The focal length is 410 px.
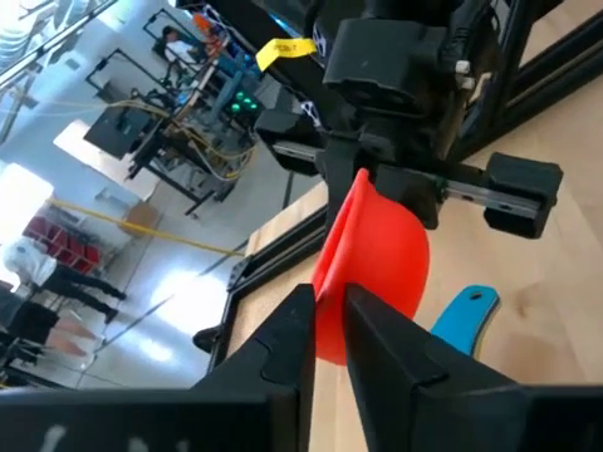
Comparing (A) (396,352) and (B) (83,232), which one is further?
(B) (83,232)

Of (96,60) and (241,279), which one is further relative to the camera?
(96,60)

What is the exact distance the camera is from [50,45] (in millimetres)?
4451

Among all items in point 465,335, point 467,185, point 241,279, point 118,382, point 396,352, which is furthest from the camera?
point 118,382

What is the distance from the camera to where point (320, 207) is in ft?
2.210

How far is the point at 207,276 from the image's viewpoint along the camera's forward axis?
11.694 ft

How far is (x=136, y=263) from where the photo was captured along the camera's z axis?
5.072m

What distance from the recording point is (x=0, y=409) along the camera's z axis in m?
0.036

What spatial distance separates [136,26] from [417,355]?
560.1cm

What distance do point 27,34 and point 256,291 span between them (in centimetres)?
515.3

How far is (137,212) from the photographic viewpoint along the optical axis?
195.26 inches

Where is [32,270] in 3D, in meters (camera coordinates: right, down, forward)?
(-3.009, 0.498, 4.480)

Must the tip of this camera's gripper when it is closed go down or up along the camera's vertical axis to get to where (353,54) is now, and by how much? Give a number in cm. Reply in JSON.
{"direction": "up", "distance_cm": 10.3}

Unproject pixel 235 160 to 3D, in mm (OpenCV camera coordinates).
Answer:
(-750, -748, 4629)

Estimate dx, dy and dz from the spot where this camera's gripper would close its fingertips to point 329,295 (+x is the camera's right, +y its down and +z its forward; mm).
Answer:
(-2, -1, 2)

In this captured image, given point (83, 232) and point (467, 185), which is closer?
point (467, 185)

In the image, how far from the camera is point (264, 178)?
3.872m

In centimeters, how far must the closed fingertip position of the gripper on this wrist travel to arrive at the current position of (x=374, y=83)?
12.1

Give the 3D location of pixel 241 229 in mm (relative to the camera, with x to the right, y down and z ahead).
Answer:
(-522, 28, 3557)

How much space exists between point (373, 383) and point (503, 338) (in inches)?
11.98

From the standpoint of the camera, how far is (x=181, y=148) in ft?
14.687

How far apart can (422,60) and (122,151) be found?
4.569 meters

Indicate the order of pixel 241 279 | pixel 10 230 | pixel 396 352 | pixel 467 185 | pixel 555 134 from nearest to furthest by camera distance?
pixel 396 352 < pixel 467 185 < pixel 555 134 < pixel 241 279 < pixel 10 230

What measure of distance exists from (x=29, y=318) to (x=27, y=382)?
153.4 centimetres

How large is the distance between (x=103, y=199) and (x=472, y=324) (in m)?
5.198

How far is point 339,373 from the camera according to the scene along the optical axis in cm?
45.4

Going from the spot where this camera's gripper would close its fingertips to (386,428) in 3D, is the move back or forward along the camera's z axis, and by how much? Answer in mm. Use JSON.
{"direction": "back", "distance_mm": 33}
